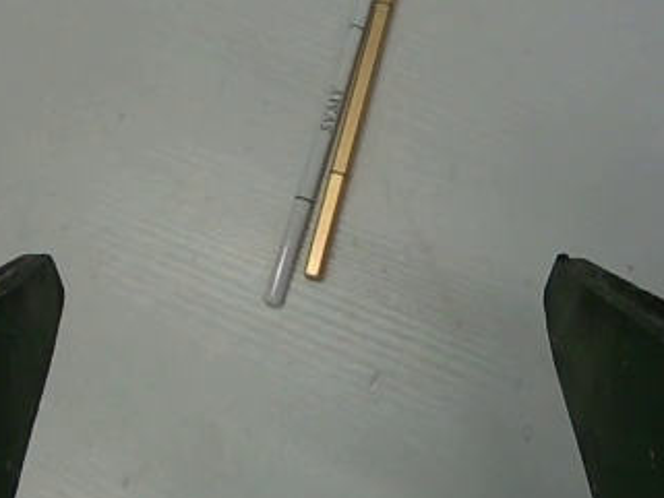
The spot at (187, 100) and the grey stick at (315, 176) are 6 centimeters apart.
The spot at (19, 147) has a depth from the camera of 32 centimeters.
The grey stick at (315, 176) lies at roughly 30 centimeters from the camera.
The camera is separated from the gold stick at (356, 102) by 31 centimeters.
